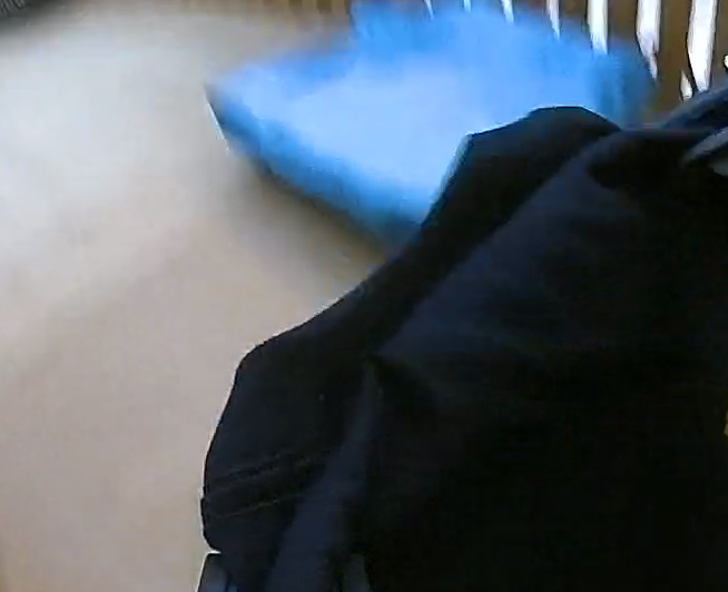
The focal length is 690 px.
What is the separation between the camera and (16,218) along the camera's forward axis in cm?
58.3

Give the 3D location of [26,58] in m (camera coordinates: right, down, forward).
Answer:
(-0.502, -0.382, 0.918)

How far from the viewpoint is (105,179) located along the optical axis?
1.982ft

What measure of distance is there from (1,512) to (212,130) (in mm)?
416

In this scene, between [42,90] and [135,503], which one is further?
[42,90]

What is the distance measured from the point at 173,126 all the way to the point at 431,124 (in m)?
0.29

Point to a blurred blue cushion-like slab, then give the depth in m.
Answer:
(409, 120), 0.500 m

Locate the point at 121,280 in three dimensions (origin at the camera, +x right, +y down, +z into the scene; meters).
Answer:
(-0.181, -0.014, 0.493)

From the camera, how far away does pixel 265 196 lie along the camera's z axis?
549 mm

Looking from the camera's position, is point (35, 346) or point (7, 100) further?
point (7, 100)

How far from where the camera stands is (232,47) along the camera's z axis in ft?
2.61

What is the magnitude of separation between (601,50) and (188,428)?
1.563 feet

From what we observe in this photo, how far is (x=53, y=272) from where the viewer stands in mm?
515

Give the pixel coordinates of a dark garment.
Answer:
(564,354)

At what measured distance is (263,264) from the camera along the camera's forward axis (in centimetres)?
49.0

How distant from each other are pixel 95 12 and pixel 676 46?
0.89m

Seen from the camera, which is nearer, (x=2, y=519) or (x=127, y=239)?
(x=2, y=519)

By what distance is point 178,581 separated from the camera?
31.7cm

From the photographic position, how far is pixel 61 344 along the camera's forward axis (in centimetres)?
45.2
